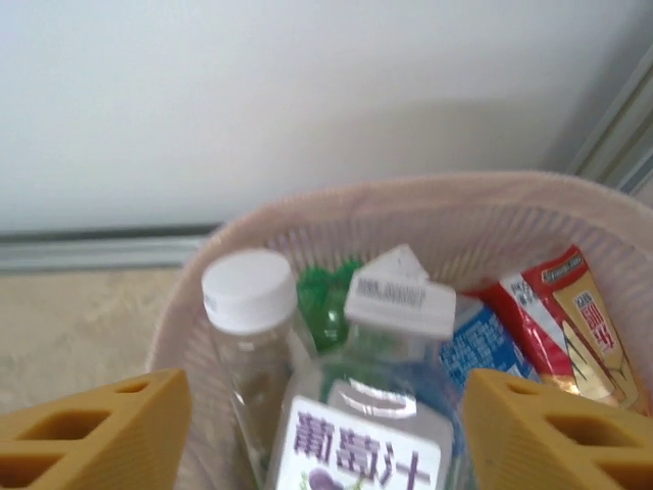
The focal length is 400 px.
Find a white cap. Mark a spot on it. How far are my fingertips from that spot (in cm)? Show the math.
Where the fingertips would meet: pixel (327, 387), depth ≈ 9.4 cm
White cap: pixel (248, 285), depth ≈ 16.9 cm
Ahead = object depth - fingertip depth = 16.9 - 9.4 = 7.5 cm
Right of the fingertips ≈ -3.3 cm
Down from the fingertips ≈ -1.6 cm
Straight-line distance = sqrt(ahead^2 + right^2 + down^2) = sqrt(7.5^2 + (-3.3)^2 + (-1.6)^2) = 8.3 cm
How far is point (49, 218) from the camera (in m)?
0.626
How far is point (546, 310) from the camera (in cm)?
18.6
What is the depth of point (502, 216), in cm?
21.7
